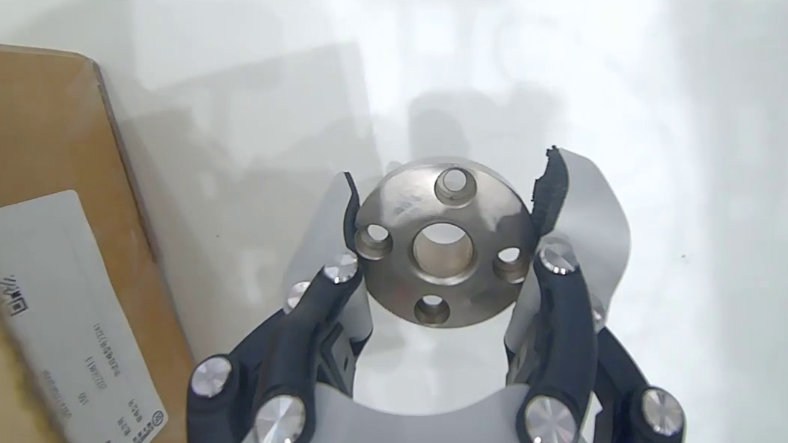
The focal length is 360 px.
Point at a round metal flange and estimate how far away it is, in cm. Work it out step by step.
Location: (428, 278)
Opposite edges: (445, 158), (445, 326)
Size in the image = 326 − 158 = 168 px
Actual size ≈ 5.4 cm
Depth = focal length × actual size ÷ size in the image = 360 × 5.4 ÷ 168 = 11.6 cm
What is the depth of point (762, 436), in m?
0.177
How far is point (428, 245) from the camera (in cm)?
12.1
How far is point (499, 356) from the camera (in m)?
0.183
